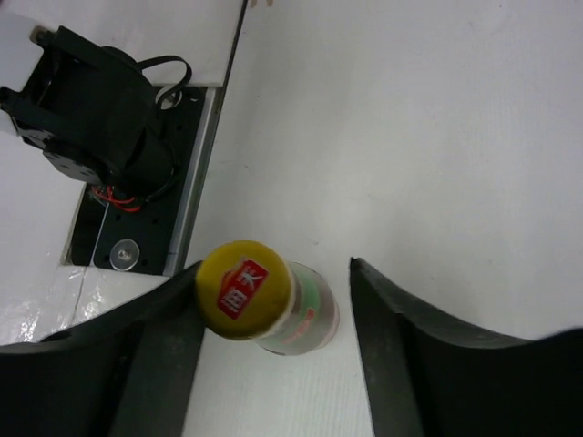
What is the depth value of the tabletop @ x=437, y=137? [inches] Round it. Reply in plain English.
The tabletop @ x=437, y=137 lies at roughly 13 in from the camera.
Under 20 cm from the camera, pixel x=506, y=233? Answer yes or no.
No
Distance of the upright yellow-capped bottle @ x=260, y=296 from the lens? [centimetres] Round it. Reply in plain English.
From the lens, the upright yellow-capped bottle @ x=260, y=296 is about 12 cm away.
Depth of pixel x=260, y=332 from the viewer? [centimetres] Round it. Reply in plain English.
In this image, the depth of pixel x=260, y=332 is roughly 12 cm.
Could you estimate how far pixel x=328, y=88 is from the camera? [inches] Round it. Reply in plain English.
The range from the camera to pixel x=328, y=88 is 14 in.
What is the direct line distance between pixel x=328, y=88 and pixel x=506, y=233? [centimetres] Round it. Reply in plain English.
Measured in 3D, the distance from pixel x=328, y=88 to pixel x=506, y=233 is 21 cm.
